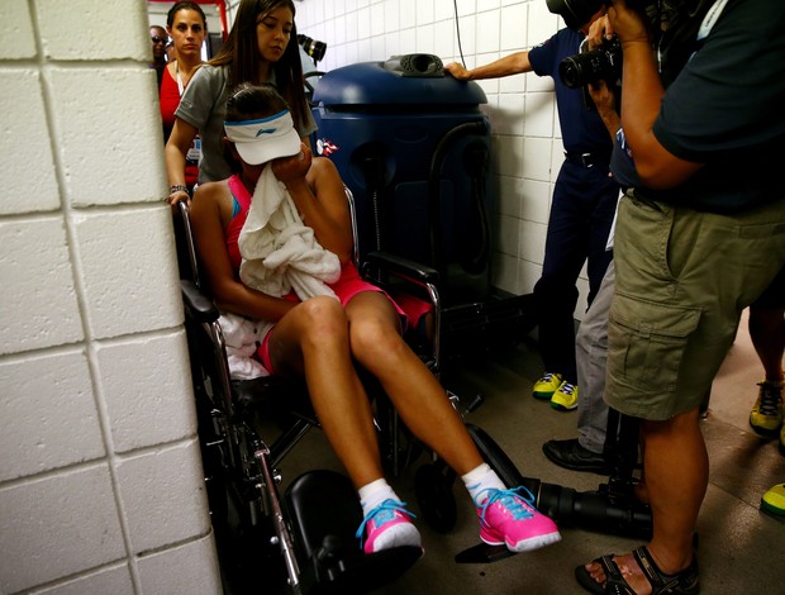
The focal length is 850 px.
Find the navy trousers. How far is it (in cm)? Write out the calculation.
Pixel: (570, 255)
Edges: (550, 371), (590, 169)
Span in pixels = sqrt((590 - 550)^2 + (371 - 169)^2) = 206 px
True span: about 87.7 cm
Depth = focal length * true span / span in pixels = 850 * 87.7 / 206 = 361.9 cm
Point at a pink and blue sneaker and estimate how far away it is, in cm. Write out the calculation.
Pixel: (514, 520)
Edges: (477, 499), (558, 541)
Span in pixels = sqrt((558 - 477)^2 + (541 - 499)^2) = 91 px
True span: about 25.8 cm
Depth = focal length * true span / span in pixels = 850 * 25.8 / 91 = 241.0 cm
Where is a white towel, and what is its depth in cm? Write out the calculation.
Pixel: (282, 246)
Edges: (255, 189), (308, 298)
Span in pixels = sqrt((308 - 255)^2 + (298 - 189)^2) = 121 px
True span: about 41.2 cm
Depth = focal length * true span / span in pixels = 850 * 41.2 / 121 = 289.4 cm
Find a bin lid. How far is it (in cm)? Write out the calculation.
Pixel: (396, 84)
Edges: (318, 84), (479, 85)
Span in pixels = sqrt((479 - 318)^2 + (85 - 84)^2) = 161 px
True span: about 72.2 cm
Depth = focal length * true span / span in pixels = 850 * 72.2 / 161 = 381.2 cm
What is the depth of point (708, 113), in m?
2.121
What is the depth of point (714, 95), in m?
2.108
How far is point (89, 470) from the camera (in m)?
1.975
